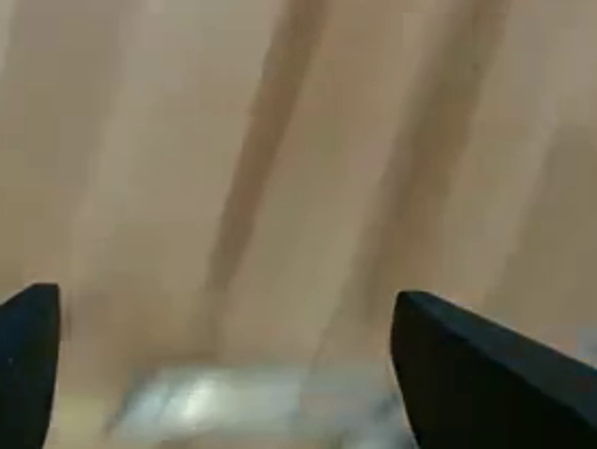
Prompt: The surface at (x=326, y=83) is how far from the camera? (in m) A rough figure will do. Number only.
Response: 0.23

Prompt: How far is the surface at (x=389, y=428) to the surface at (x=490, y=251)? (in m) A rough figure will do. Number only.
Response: 0.07

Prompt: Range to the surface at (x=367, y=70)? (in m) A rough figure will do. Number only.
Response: 0.23

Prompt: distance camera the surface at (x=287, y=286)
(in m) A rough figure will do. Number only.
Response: 0.24

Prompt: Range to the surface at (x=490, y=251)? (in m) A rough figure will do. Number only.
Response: 0.24

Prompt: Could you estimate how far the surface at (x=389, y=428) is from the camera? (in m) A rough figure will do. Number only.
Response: 0.25

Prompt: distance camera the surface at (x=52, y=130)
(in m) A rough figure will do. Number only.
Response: 0.24

